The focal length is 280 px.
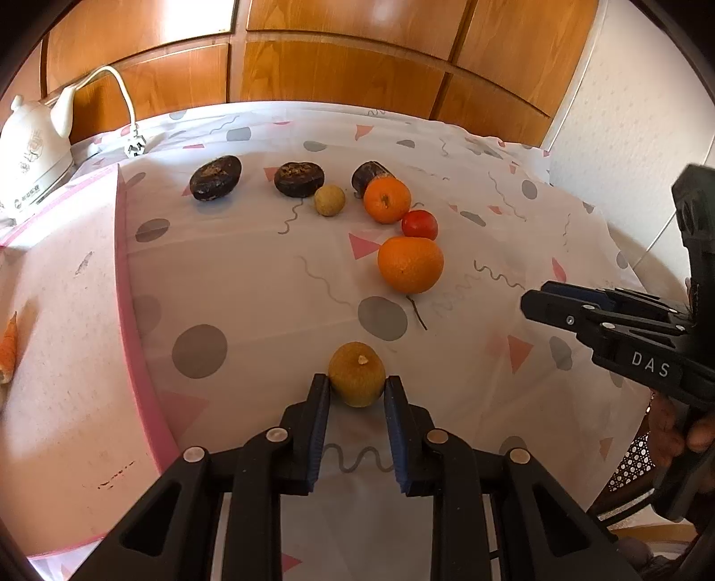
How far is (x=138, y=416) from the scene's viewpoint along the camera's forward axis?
6.8 cm

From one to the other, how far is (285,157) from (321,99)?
221 mm

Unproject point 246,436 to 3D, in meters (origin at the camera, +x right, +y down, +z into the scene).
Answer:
(-0.047, 0.054, 0.104)

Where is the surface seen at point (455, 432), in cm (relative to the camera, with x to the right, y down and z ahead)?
(5.0, 6.1, 12.2)

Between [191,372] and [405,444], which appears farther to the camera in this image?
[191,372]

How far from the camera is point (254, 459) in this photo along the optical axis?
6.6 cm

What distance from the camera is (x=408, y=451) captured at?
0.247 ft

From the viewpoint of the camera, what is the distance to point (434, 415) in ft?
0.416

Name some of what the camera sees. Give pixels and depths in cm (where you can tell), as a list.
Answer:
- white kettle (34, 152)
- pink-edged white mat (58, 313)
- small yellow-brown fruit (330, 200): 20.2 cm
- red tomato (419, 225): 20.2 cm

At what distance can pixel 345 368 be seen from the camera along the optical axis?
0.374 feet

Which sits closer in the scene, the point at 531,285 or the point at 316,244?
the point at 316,244

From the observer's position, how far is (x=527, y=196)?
31.9 cm

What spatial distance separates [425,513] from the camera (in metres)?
0.096

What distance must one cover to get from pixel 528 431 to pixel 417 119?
531mm

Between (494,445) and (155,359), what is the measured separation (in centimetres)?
18.3

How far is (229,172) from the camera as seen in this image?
0.186 meters

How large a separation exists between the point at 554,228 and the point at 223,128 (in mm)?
498

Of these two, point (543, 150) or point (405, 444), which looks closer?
point (405, 444)
